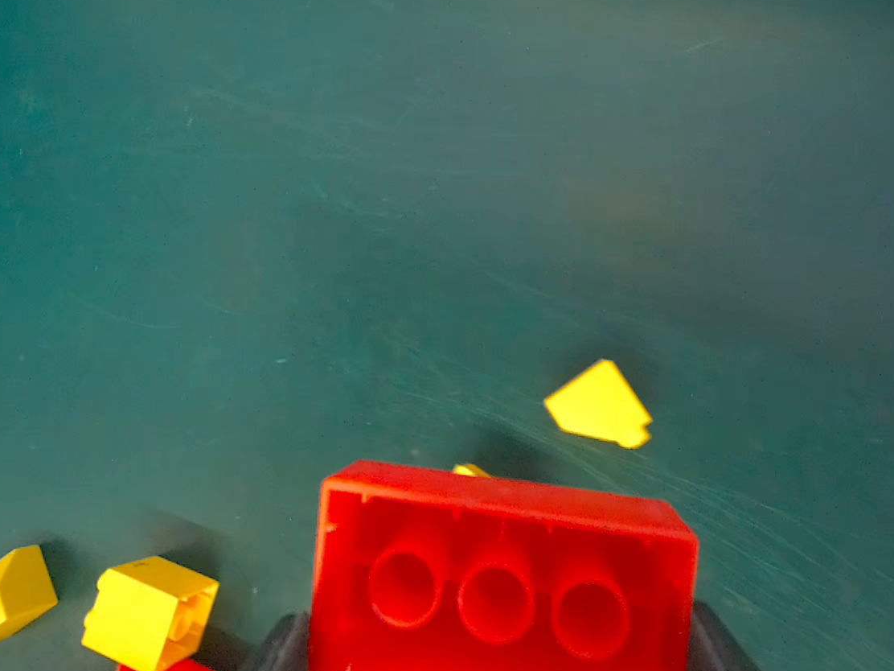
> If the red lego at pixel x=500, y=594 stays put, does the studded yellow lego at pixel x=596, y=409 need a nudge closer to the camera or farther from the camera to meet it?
Closer
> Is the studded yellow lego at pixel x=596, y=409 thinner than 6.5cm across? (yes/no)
Yes
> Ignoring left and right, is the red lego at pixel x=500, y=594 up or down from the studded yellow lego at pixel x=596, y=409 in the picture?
Down
